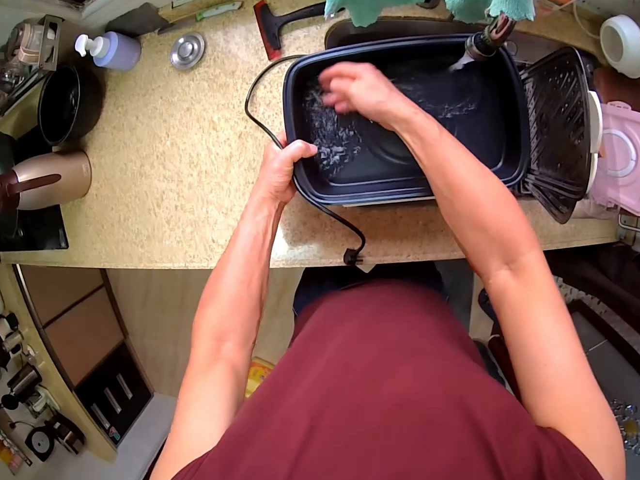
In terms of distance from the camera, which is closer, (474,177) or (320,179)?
(474,177)

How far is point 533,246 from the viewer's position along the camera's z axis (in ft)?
0.84

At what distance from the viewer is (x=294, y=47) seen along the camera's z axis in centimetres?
48.1

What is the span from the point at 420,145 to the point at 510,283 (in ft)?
0.62

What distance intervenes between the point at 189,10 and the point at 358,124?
456 millimetres

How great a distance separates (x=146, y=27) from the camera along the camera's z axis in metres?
0.45

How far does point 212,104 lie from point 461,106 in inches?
18.28

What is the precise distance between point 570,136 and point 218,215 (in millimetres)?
662

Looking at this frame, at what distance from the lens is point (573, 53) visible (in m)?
0.23

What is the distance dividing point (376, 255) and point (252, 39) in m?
0.50

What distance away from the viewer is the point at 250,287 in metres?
0.39

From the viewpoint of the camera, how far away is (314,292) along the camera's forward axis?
66.1 centimetres

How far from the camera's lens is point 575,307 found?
4.589ft

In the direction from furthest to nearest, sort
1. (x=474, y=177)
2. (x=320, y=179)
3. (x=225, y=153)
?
(x=225, y=153), (x=320, y=179), (x=474, y=177)

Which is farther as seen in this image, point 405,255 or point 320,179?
point 405,255

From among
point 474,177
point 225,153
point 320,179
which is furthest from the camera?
point 225,153

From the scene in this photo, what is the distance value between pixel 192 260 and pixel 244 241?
12.22 inches

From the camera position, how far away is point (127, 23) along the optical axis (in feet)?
1.35

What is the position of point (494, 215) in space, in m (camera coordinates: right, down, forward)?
(0.183, -0.025, 0.274)

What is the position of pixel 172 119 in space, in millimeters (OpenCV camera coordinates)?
(-316, -256, 547)

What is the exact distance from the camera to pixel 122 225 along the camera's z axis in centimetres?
63.7

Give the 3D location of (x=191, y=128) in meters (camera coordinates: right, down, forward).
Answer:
(-0.267, -0.229, 0.551)
